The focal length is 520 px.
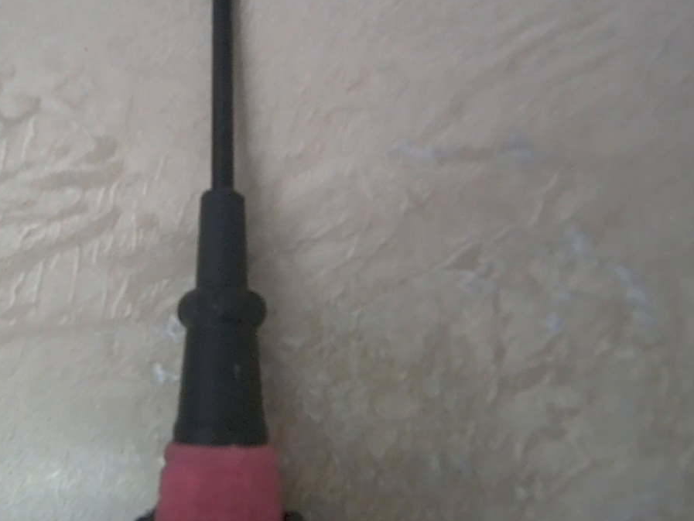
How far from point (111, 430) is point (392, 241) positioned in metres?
0.068

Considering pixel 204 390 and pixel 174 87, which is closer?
pixel 204 390

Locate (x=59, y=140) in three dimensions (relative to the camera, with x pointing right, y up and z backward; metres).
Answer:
(-0.065, 0.026, -0.108)

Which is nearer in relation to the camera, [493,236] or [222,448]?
[222,448]

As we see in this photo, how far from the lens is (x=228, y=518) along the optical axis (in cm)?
7.8

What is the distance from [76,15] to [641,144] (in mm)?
118

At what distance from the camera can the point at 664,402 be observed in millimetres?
103

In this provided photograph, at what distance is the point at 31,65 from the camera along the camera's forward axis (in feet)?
0.360

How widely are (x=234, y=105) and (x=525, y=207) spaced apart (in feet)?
0.191

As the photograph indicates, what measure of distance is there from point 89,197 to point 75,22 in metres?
0.040

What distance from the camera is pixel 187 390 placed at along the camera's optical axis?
3.41 inches

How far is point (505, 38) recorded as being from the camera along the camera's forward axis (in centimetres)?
11.0

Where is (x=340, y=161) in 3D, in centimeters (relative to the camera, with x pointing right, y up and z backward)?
(-0.2, 1.9, -10.7)

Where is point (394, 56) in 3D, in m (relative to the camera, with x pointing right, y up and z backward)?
(0.008, 0.038, -0.109)

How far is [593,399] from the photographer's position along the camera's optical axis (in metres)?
0.103

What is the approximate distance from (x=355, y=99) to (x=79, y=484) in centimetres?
9.4

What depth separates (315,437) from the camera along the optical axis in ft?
0.333

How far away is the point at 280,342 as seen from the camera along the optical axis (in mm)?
103

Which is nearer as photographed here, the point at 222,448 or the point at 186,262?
the point at 222,448

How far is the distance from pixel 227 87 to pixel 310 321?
0.156 feet

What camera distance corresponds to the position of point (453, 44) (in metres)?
0.110
